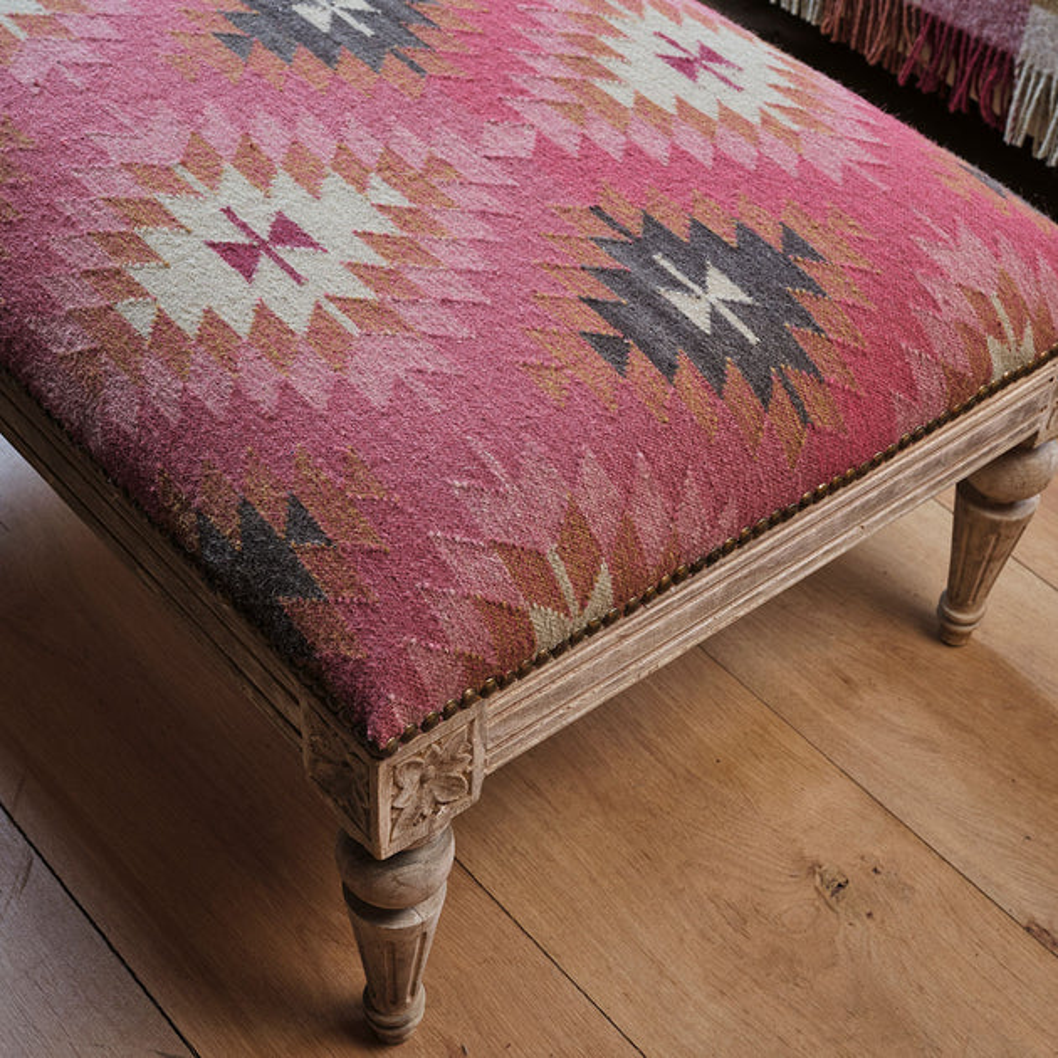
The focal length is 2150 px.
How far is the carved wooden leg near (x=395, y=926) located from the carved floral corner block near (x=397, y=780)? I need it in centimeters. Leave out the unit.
12
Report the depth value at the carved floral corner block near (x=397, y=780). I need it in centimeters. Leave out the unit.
113
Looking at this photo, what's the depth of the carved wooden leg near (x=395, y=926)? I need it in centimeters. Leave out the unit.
121
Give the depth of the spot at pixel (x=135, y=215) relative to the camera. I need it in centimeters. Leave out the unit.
126
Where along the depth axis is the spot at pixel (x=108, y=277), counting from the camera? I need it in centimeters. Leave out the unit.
123
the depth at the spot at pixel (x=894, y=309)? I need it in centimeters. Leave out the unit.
129
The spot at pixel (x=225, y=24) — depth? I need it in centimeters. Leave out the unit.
141
